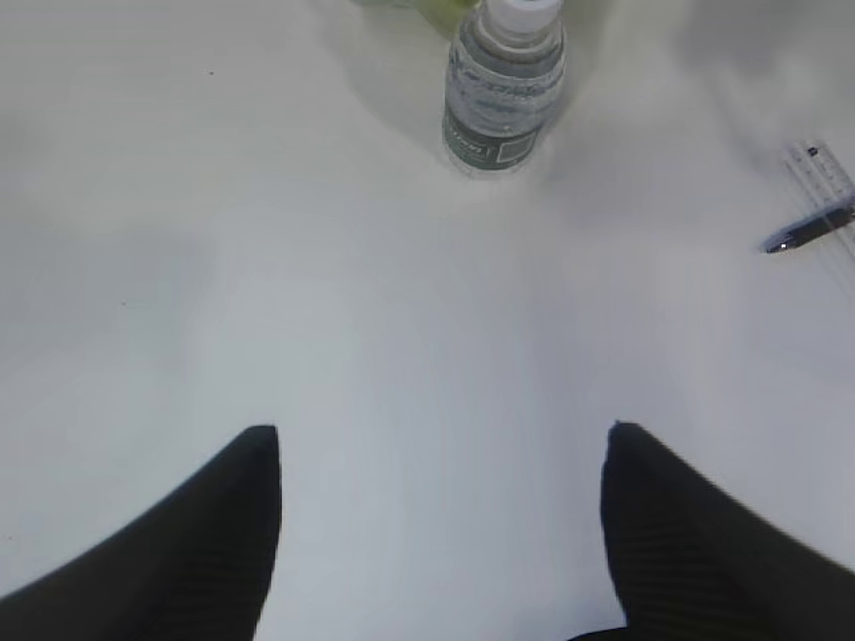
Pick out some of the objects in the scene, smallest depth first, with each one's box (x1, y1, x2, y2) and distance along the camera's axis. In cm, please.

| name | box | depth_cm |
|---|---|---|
| clear plastic bottle | [444, 0, 565, 174] | 30.5 |
| black pen | [765, 203, 855, 254] | 42.5 |
| clear plastic ruler | [783, 140, 855, 259] | 43.5 |

